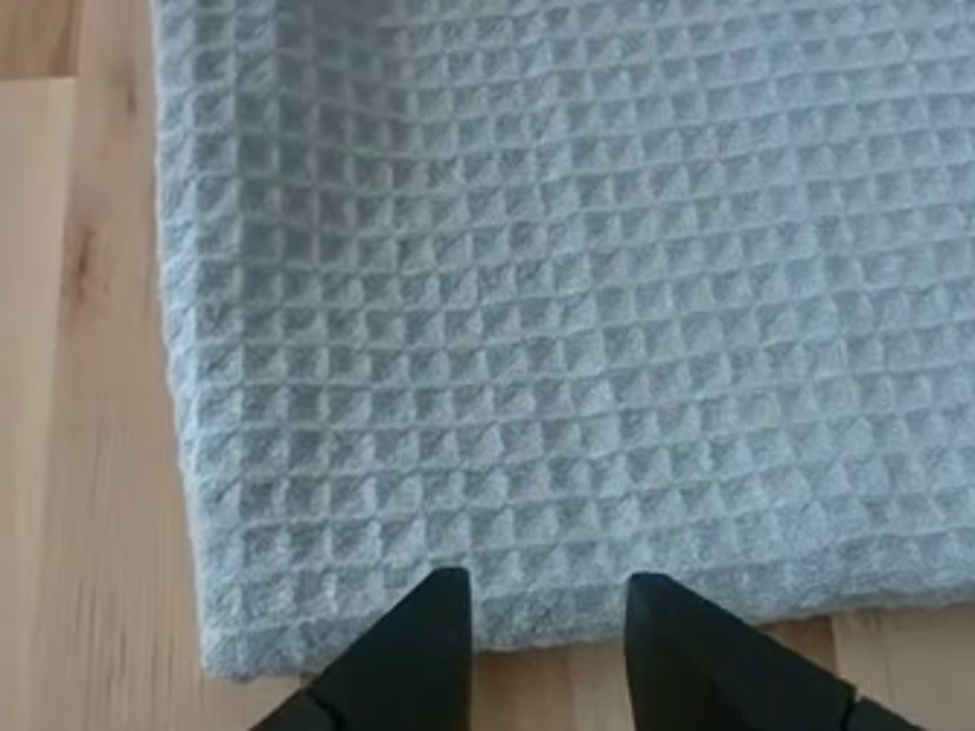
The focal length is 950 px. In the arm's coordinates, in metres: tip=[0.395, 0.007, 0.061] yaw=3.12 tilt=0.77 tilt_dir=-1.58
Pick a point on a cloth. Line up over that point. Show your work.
Cloth: at (749, 263)
Where the gripper would land: (536, 703)
Offset right in the picture ≈ 0.040 m
Offset up in the picture ≈ 0.078 m
Picture right, in the arm's axes = (cos(yaw), sin(yaw)) = (cos(3.12), sin(3.12)) = (-1.000, 0.022)
Picture up, in the arm's axes = (-sin(yaw), cos(yaw)) = (-0.022, -1.000)
Move = offset right × picture right + offset up × picture up = 0.040 × (-1.000, 0.022) + 0.078 × (-0.022, -1.000) = (-0.042, -0.077) m
New position = tip + move = (0.395, 0.007) + (-0.042, -0.077) = (0.353, -0.070) m
Length of the move = √((-0.042)² + (-0.077)²) = 0.088 m
Lined up before the move (within 0.02 m)? 0.088 ≥ 0.02, so no
